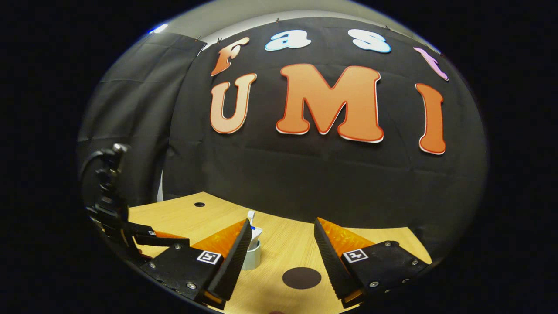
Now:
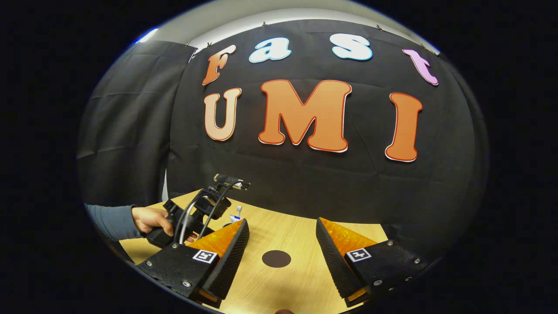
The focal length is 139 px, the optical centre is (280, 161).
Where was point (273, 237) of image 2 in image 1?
[293, 249]
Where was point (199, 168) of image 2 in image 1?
[200, 168]
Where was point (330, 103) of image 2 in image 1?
[361, 88]
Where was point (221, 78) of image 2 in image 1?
[232, 68]
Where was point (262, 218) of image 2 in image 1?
[276, 227]
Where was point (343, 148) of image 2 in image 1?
[379, 138]
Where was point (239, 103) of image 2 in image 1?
[253, 89]
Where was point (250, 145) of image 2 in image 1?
[263, 137]
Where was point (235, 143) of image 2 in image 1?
[246, 136]
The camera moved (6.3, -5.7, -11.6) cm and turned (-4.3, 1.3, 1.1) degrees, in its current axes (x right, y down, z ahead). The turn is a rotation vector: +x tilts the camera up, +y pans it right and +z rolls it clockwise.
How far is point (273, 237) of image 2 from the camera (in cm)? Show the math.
In image 1: (293, 249)
Lens distortion: too large to triangulate
Depth ≈ 44.4 cm
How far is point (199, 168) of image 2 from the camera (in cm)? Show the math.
In image 1: (200, 168)
Lens distortion: too large to triangulate
Depth ≈ 80.0 cm
